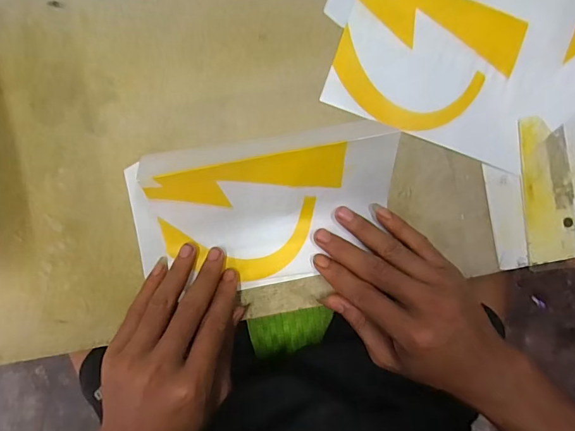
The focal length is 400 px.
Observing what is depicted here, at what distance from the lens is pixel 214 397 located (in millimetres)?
283

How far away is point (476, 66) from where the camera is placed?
329 mm

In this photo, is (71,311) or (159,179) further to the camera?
(71,311)

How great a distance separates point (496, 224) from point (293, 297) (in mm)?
174

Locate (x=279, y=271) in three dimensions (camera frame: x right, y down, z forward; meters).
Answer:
(-0.007, 0.044, 0.314)

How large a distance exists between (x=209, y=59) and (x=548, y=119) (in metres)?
0.276

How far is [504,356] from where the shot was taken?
0.972 ft

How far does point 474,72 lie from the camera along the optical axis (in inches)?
12.92

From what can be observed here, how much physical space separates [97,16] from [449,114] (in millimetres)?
284

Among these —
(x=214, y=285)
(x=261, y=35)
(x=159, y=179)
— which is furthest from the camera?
(x=261, y=35)

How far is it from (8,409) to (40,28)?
102.7cm

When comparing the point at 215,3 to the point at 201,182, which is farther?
the point at 215,3

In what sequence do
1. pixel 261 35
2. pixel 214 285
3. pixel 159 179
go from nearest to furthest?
pixel 159 179, pixel 214 285, pixel 261 35

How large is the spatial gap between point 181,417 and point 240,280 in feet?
0.335

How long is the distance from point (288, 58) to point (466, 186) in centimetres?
17.4

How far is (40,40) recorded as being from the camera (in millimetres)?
302

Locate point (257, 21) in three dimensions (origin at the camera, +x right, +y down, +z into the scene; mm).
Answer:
(-24, -152, 317)

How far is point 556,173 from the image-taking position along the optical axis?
0.342 meters

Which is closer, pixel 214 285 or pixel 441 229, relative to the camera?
pixel 214 285

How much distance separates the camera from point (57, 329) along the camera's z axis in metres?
0.300

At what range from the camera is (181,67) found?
0.313 m

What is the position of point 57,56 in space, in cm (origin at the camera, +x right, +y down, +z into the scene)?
(-17.9, -12.3, 30.3)

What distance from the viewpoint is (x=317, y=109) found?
12.59 inches
